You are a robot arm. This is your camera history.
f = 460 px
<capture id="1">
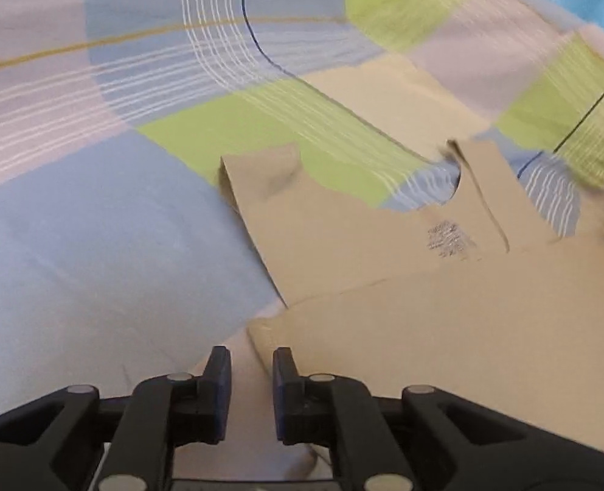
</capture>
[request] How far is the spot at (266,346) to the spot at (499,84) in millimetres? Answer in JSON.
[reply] {"estimate_mm": 440}
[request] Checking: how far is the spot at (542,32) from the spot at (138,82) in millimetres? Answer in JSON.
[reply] {"estimate_mm": 458}
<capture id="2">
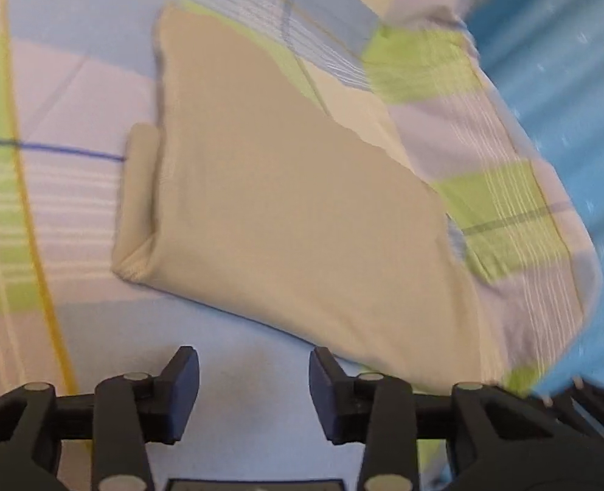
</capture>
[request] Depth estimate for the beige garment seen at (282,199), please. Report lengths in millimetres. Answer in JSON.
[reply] {"estimate_mm": 282}
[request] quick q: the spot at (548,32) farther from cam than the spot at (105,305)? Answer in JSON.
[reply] {"estimate": true}
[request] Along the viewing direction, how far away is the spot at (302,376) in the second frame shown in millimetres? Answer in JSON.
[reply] {"estimate_mm": 228}
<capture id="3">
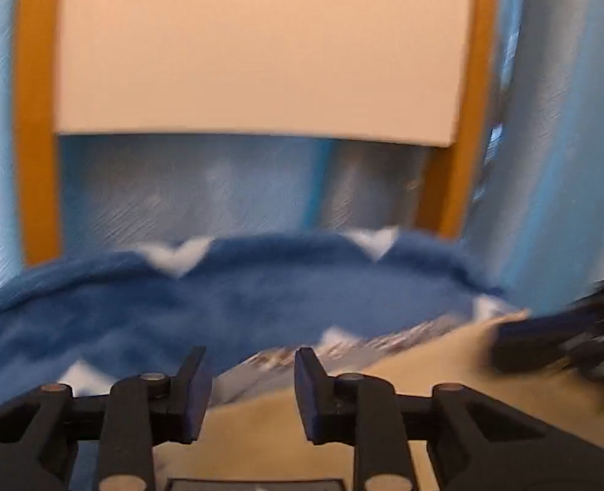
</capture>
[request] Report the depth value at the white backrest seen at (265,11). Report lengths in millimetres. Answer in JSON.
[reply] {"estimate_mm": 234}
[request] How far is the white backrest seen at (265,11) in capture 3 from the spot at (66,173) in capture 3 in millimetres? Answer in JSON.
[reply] {"estimate_mm": 156}
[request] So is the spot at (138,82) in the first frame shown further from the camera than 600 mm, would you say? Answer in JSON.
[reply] {"estimate": false}
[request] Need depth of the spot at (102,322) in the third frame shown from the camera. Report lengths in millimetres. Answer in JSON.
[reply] {"estimate_mm": 213}
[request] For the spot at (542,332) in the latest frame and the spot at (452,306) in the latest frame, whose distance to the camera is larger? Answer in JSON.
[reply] {"estimate": "spot at (452,306) in the latest frame"}
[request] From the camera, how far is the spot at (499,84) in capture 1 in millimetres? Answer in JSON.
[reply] {"estimate_mm": 473}
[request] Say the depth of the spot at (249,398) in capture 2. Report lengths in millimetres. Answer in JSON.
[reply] {"estimate_mm": 194}
